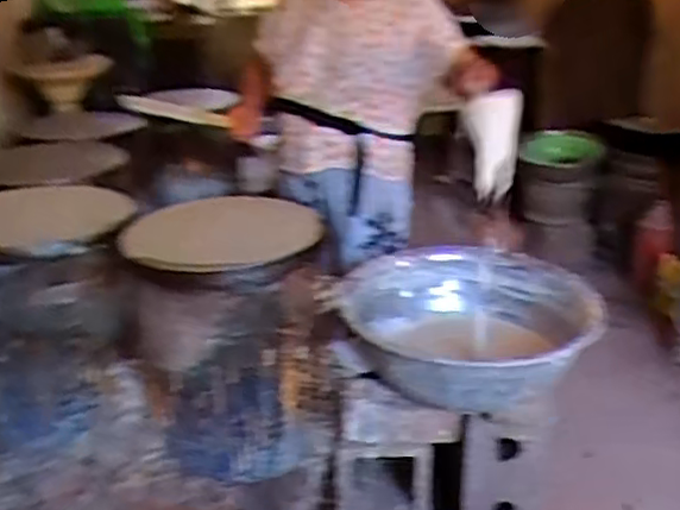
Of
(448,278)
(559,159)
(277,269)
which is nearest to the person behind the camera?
(277,269)

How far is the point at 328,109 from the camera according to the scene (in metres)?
1.652

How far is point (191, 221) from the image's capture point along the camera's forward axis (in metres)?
1.376

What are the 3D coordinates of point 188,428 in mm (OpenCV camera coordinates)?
(-287, 329, 1407)

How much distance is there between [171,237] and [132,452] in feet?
1.506

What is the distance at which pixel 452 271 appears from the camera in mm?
1733

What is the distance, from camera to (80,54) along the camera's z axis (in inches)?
89.96

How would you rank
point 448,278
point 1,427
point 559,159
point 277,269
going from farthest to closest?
point 559,159, point 448,278, point 1,427, point 277,269

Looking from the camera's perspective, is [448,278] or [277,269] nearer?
[277,269]

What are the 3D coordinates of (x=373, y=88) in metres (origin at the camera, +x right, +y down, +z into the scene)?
(0.075, -0.366, 1.659)

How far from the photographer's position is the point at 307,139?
64.91 inches

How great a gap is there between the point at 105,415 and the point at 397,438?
592mm

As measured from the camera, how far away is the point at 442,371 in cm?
133.7

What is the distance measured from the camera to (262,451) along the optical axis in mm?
1415

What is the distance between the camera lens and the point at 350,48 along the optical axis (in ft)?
5.112

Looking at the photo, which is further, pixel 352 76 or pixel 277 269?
pixel 352 76

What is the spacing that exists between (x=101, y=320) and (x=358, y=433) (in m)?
0.535

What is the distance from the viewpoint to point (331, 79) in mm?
1612

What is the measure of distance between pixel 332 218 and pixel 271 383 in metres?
0.534

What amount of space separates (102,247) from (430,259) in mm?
731

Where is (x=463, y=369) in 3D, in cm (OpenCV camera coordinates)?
(21.7, 20.2, 131.4)

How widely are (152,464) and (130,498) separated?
0.074 m

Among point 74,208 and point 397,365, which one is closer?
point 397,365
